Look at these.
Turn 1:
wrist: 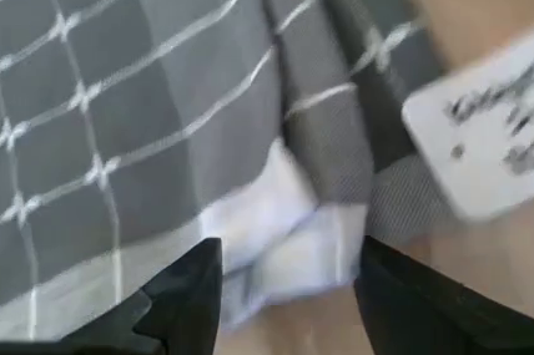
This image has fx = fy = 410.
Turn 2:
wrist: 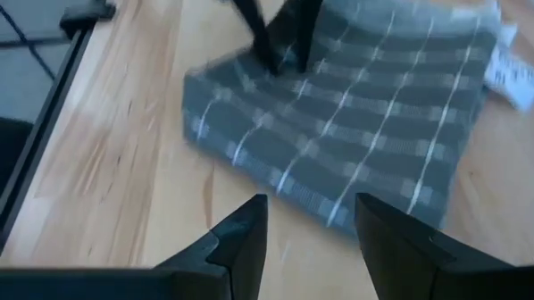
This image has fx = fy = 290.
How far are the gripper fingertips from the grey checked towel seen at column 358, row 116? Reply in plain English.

Straight-line range from the fingertips to the grey checked towel seen at column 358, row 116: 12.6 centimetres.

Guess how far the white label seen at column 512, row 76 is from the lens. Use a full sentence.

The white label seen at column 512, row 76 is at a depth of 22.7 centimetres.

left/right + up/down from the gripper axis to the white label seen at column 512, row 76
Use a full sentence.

Centering the claw on the white label seen at column 512, row 76 means moving it 17.0 centimetres right and 3.9 centimetres up.

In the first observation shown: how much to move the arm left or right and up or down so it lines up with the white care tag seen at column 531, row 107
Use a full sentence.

To aim the arm at the white care tag seen at column 531, row 107, jog it 6.4 centimetres right and 4.0 centimetres up.

